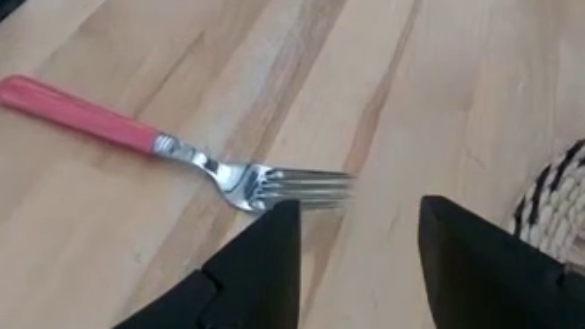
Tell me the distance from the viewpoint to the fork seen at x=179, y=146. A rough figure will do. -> around 275 mm
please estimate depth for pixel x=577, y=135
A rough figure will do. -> around 308 mm
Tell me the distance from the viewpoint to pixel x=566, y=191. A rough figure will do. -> around 280 mm
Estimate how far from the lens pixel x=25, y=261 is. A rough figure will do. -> around 243 mm
